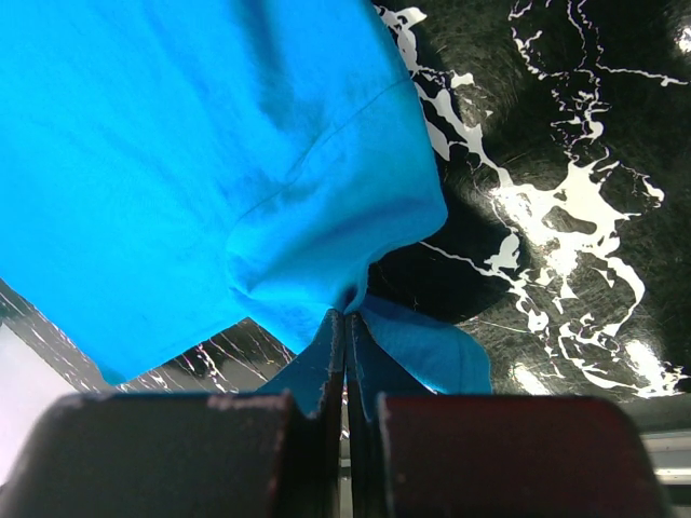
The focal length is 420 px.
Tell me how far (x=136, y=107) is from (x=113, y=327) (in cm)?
29.8

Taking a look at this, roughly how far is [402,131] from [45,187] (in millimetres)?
312

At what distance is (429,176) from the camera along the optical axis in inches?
6.33

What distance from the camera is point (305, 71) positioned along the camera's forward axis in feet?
0.52

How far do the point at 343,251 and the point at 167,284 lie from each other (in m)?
0.20

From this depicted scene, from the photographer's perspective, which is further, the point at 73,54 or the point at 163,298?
the point at 163,298

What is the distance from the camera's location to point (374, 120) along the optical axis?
15.6cm

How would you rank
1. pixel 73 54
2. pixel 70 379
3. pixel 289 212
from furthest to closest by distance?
pixel 70 379, pixel 73 54, pixel 289 212

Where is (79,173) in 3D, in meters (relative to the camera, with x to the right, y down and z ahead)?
(-0.187, -0.063, 0.290)

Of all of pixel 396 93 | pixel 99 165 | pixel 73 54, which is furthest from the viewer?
pixel 99 165

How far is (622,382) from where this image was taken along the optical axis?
17.9 centimetres

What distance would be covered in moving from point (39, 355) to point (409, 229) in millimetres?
825

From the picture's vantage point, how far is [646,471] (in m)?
0.03

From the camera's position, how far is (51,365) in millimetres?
740

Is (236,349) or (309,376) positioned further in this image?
(236,349)

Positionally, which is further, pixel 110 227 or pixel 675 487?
pixel 110 227

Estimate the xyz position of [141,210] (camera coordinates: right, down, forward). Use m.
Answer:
(-0.137, -0.035, 0.277)

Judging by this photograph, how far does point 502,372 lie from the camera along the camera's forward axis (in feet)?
0.69

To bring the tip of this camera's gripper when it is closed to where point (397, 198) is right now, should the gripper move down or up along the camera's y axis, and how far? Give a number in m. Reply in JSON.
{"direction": "up", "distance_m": 0.045}

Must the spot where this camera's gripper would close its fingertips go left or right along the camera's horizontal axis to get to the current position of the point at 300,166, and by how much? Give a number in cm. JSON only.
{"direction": "left", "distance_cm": 2.0}

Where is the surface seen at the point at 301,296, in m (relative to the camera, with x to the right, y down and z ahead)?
(-0.022, 0.015, 0.195)

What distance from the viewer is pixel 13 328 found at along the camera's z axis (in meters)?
0.71

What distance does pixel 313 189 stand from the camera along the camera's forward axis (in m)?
0.18

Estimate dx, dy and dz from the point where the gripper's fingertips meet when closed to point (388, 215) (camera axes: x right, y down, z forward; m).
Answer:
(0.017, -0.039, 0.023)

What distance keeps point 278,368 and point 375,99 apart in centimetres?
23.1

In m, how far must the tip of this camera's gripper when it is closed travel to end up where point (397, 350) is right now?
0.03

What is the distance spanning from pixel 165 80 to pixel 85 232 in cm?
20.2
